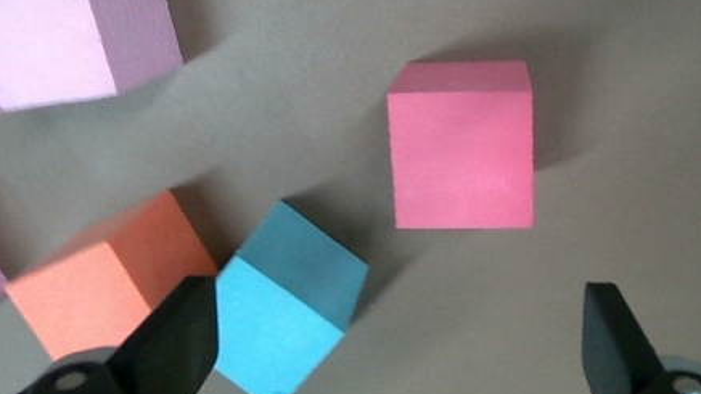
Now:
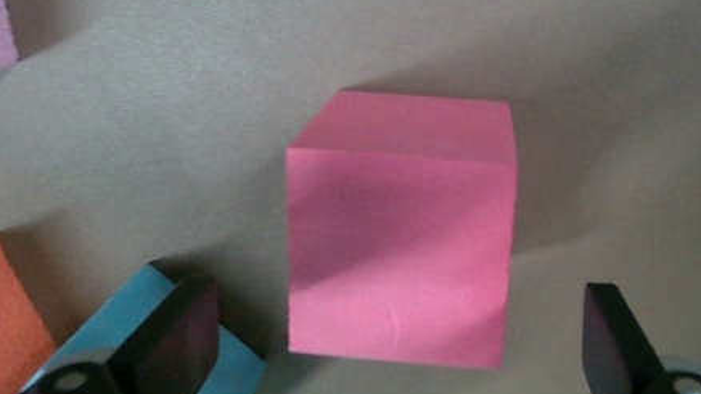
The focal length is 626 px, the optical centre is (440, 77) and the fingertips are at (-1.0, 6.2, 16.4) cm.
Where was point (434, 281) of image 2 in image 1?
[485, 172]
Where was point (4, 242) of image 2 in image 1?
[176, 193]
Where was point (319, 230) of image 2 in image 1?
[411, 145]
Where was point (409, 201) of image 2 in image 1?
[465, 123]
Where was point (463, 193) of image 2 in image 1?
[500, 114]
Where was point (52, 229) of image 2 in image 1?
[210, 181]
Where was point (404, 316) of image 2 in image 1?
[468, 197]
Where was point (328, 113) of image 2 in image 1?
[405, 75]
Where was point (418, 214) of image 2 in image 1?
[472, 130]
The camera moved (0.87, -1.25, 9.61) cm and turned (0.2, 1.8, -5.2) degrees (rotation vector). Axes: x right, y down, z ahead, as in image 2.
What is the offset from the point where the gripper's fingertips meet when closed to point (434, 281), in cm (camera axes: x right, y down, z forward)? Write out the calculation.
Match in image 1: (485, 172)
Lens distortion: small
Corrected for the turn = (485, 172) rotated by (-0.2, -1.8, 5.2) degrees = (456, 177)
Shift in y = 177 − 281 = -104 px
Pixels from centre = 177 − 77 = 100 px
Depth = (focal length × move down − pixels from centre × move ahead) / shift = (626 × (-1.25) − 100 × 9.61) / (-104) = (-782.5 − 961) / (-104) = -1743.5 / (-104) = 16.8 cm
Right of the camera = (x − centre x) × depth / focal length = (434 − 440) × 16.8 / 626 = -0.2 cm
Down from the camera = (y − centre y) × depth / focal length = (281 − 77) × 16.8 / 626 = 5.5 cm
From the fingertips = (right, down, depth) − fingertips = (-0.2, 5.5, 16.8) − (-1.0, 6.2, 16.4) = (0.8, -0.7, 0.4) cm
Between the fingers? yes
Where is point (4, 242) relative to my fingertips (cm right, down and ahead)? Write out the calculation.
Match in image 1: (176, 193)
Lens distortion: small
Corrected for the turn = (176, 193) rotated by (-0.2, -1.8, 5.2) degrees = (143, 171)
Shift in x = 143 − 4 = 139 px
Pixels from centre = 143 − 440 = -297 px
Depth = (focal length × move right − pixels from centre × move ahead) / shift = (626 × 0.87 − (-297) × 9.61) / 139 = (544.62 − (-2854.17)) / 139 = 3398.79 / 139 = 24.5 cm
Right of the camera ≈ -17.3 cm
Down from the camera ≈ 6.5 cm
From the fingertips = (right, down, depth) − fingertips = (-17.3, 6.5, 24.5) − (-1.0, 6.2, 16.4) = (-16.3, 0.3, 8.1) cm
Between the fingers? no
